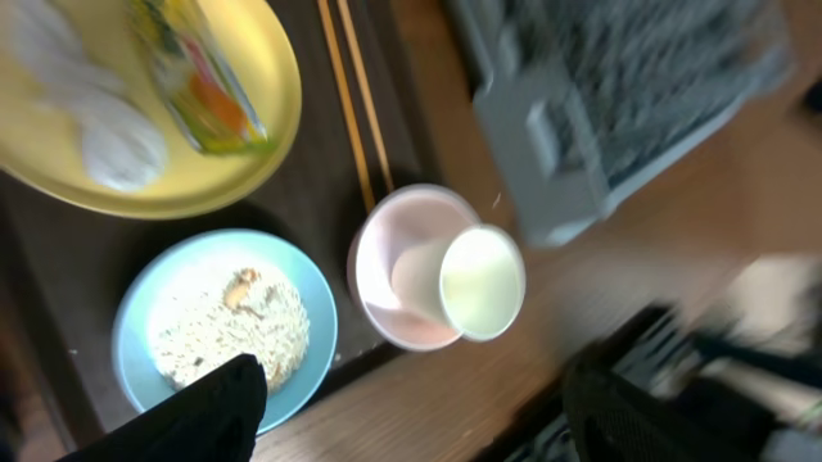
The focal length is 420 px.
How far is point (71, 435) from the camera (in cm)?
23.3
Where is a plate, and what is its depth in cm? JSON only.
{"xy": [203, 181], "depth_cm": 27.8}
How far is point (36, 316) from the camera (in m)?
0.23
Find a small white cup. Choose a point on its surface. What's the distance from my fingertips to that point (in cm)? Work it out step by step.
Where the fingertips would meet: at (410, 379), depth: about 9.5 cm
Small white cup: at (457, 276), depth: about 34.9 cm
Forward = object depth - fingertip depth = 34.9 - 9.5 = 25.4 cm
Right of the fingertips: about 3.7 cm
Down from the fingertips: about 0.4 cm
Distance = sqrt(forward^2 + right^2 + down^2) = sqrt(25.4^2 + 3.7^2 + 0.4^2) = 25.7 cm
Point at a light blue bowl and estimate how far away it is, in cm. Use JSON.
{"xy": [147, 389], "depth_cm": 22.9}
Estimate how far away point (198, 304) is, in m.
0.27
